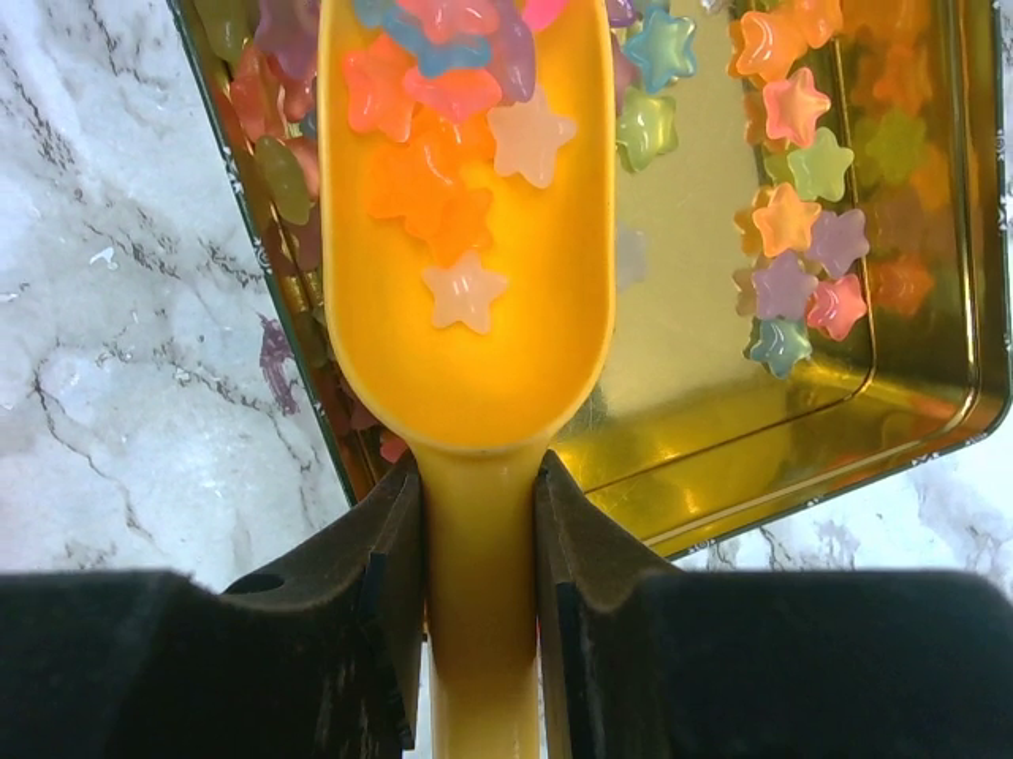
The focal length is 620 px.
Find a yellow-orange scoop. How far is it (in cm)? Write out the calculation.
Position in the image: (475, 383)
Edge pixels: (347, 379), (595, 379)
Size in the image = 595 - 347 = 248 px
Physical size ~ 5.0 cm
Distance = focal length * physical size / size in the image = 620 * 5.0 / 248 = 12.5 cm
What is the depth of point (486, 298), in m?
0.138
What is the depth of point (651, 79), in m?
0.169
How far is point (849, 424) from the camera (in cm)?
18.4
